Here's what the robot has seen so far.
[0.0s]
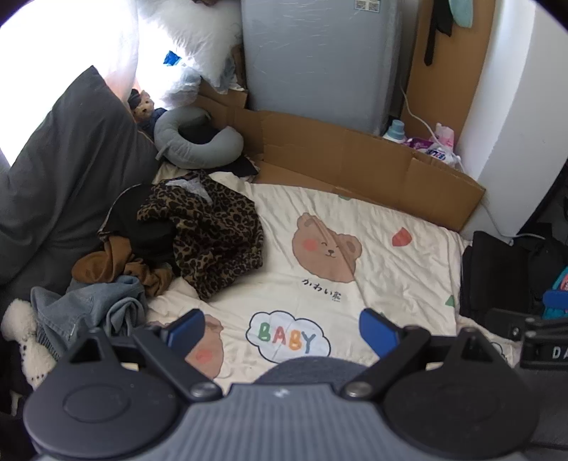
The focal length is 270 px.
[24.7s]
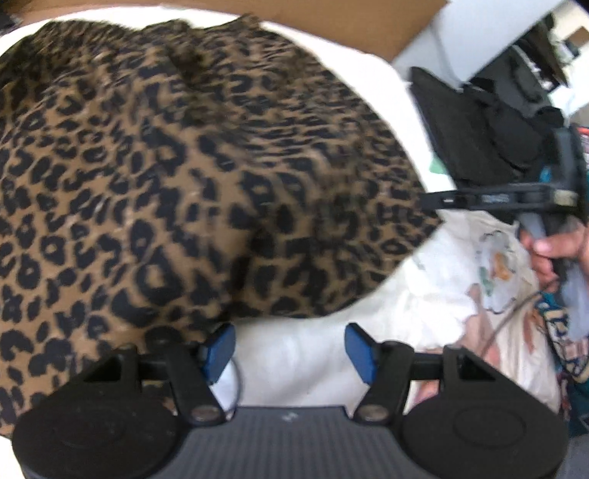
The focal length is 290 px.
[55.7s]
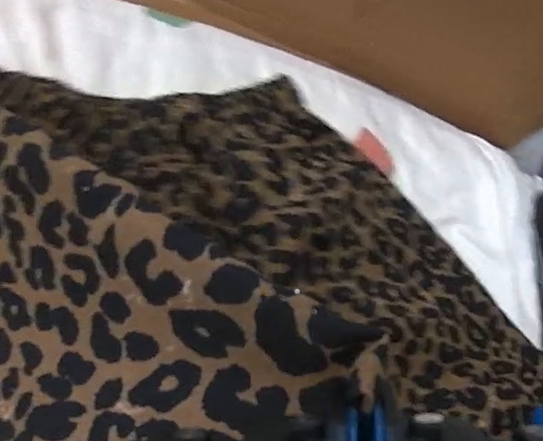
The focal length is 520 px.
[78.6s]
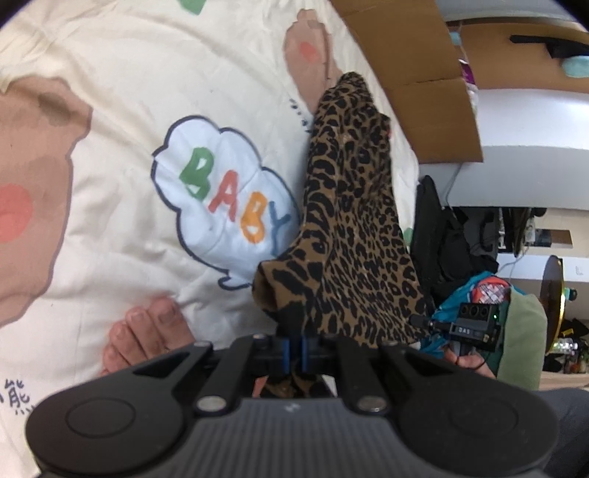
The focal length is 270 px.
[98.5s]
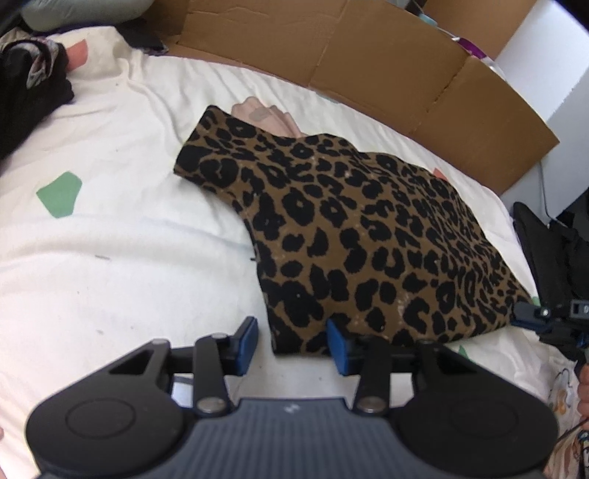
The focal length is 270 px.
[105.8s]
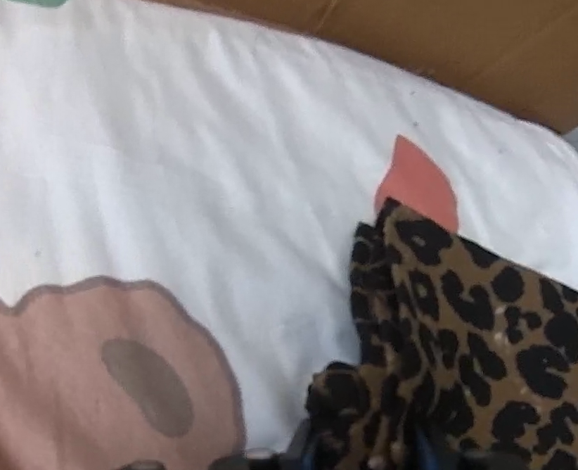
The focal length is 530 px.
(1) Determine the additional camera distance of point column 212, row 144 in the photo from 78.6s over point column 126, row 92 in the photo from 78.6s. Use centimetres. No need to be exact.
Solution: 6
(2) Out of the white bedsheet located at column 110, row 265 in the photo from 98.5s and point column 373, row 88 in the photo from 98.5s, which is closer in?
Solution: white bedsheet located at column 110, row 265 in the photo from 98.5s
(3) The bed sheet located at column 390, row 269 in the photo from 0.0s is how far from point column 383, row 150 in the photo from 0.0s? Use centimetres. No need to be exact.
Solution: 30
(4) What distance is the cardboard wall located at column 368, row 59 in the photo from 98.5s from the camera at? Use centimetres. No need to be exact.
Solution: 37
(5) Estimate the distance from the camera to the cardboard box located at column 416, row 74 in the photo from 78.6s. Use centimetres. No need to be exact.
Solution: 45
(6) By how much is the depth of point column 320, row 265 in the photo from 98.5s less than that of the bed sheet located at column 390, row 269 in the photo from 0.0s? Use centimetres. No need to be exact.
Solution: 45
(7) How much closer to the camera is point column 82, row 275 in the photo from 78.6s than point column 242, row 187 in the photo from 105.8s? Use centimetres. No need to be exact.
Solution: 6
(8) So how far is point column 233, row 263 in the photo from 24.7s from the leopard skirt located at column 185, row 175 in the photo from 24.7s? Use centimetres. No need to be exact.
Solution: 6
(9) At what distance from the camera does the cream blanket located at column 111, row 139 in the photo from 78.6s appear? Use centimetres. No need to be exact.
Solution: 13
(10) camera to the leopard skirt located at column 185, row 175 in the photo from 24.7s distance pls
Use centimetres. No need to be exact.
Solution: 16
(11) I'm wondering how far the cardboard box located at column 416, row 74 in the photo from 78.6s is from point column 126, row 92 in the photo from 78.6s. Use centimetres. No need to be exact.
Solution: 57
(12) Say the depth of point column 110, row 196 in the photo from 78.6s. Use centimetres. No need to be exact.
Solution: 14
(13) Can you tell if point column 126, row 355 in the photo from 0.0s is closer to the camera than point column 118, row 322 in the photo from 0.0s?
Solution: yes
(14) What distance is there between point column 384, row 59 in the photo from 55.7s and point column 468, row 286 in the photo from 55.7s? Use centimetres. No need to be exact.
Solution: 23
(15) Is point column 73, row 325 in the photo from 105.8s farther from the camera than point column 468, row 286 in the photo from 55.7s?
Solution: no
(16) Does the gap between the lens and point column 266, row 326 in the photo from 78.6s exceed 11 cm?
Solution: yes
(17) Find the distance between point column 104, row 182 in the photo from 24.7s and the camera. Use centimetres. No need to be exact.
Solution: 16
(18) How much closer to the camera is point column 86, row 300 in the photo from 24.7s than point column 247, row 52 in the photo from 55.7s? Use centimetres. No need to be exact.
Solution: 29
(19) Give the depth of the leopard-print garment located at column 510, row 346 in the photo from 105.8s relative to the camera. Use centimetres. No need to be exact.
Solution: 20
